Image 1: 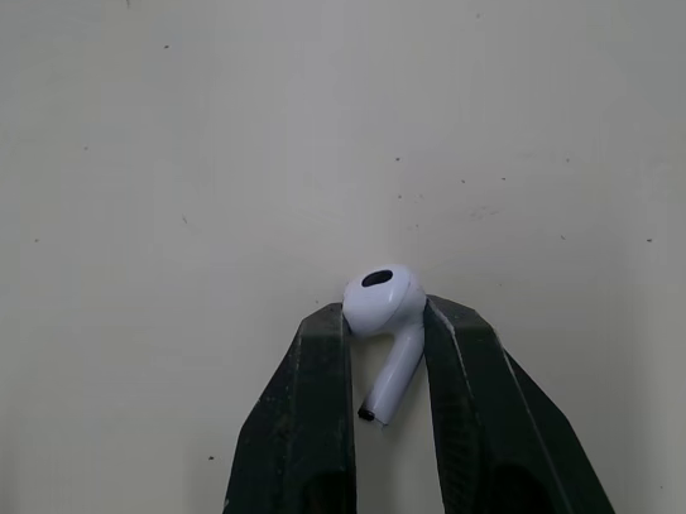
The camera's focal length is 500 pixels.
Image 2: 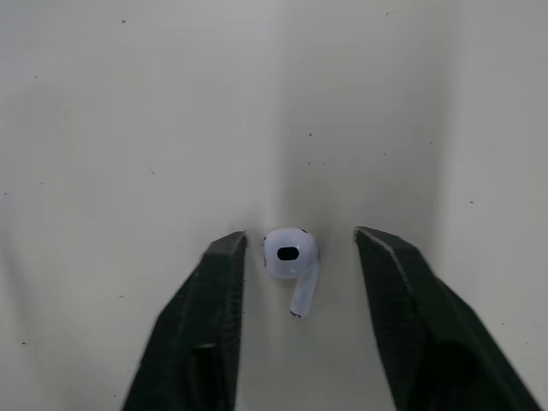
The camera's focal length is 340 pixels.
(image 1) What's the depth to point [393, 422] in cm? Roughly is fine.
9
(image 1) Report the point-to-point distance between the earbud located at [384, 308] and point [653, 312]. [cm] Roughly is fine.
6
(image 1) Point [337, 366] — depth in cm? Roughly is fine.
7
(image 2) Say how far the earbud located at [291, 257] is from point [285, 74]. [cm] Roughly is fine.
5
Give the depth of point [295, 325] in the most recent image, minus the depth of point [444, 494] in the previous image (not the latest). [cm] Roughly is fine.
3
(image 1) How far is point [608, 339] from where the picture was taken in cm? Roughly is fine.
10
